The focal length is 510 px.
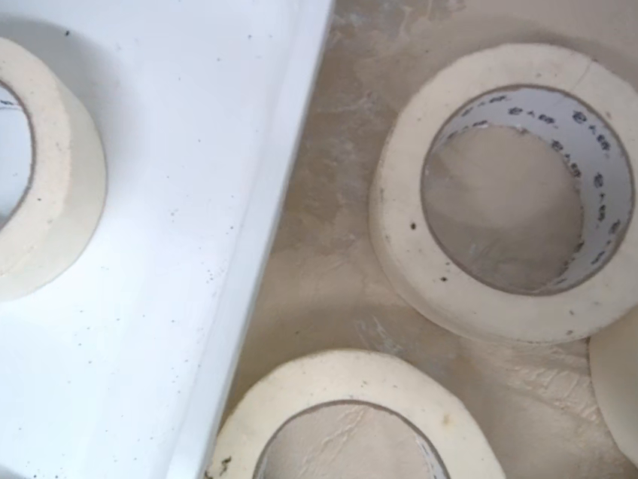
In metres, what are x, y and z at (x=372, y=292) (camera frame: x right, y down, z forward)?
(0.023, 0.024, 0.245)

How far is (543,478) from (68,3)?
0.32 m

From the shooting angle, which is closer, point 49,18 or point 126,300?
point 126,300

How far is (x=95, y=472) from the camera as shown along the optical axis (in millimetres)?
227

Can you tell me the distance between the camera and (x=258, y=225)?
15.6 cm

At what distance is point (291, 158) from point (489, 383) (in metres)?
0.14

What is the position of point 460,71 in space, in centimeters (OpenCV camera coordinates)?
(5.7, -6.5, 22.5)

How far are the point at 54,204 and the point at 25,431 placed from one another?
0.352 ft

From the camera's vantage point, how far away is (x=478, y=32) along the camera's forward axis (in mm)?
268

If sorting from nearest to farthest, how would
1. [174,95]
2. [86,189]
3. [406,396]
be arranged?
[406,396]
[86,189]
[174,95]

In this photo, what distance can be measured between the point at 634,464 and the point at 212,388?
0.617 ft

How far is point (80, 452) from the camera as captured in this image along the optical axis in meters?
0.23

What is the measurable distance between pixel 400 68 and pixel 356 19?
33mm

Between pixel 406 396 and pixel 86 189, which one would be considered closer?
pixel 406 396

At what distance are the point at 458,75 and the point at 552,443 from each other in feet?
0.51

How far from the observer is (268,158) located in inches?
6.30

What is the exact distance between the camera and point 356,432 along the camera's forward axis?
0.23 m

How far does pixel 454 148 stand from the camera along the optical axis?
0.26 m

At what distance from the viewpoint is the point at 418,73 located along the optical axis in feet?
0.87

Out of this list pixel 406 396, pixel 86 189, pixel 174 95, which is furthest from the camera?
pixel 174 95

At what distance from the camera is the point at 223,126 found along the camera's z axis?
257 millimetres

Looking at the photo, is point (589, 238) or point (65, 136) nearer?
point (65, 136)

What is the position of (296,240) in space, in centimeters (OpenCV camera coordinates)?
(-1.3, 0.1, 24.9)
